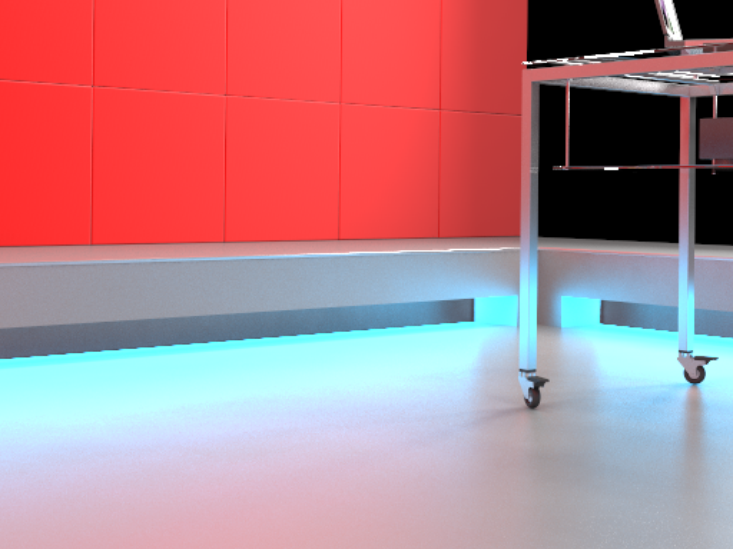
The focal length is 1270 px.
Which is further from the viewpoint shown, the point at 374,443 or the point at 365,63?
the point at 365,63

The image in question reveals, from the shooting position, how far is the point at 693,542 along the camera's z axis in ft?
5.20

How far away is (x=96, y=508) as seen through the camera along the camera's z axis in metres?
1.72

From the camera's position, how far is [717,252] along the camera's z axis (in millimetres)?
3979

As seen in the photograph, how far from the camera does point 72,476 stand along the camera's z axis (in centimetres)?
190

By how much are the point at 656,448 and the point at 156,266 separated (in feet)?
4.93

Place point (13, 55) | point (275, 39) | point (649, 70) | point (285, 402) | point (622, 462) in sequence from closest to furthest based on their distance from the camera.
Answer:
point (622, 462) → point (649, 70) → point (285, 402) → point (13, 55) → point (275, 39)

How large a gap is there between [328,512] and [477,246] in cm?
257

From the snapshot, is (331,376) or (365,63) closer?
(331,376)

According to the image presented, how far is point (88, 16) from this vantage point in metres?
3.93

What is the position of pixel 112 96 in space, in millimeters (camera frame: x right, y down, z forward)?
(-807, -566, 3997)

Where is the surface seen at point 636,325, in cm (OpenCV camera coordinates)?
(87, 16, 411)

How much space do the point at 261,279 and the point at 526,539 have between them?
193 centimetres

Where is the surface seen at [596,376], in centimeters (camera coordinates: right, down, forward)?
(54, 24, 299)

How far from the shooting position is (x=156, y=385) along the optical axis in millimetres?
2787

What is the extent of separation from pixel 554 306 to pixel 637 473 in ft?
7.07

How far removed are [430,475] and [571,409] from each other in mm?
674

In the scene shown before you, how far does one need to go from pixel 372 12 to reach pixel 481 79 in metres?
0.61

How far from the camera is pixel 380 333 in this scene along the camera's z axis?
3844 mm

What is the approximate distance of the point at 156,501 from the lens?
176 centimetres

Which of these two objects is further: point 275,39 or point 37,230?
point 275,39

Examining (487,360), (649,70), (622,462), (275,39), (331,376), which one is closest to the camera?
(622,462)

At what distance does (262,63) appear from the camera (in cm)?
436
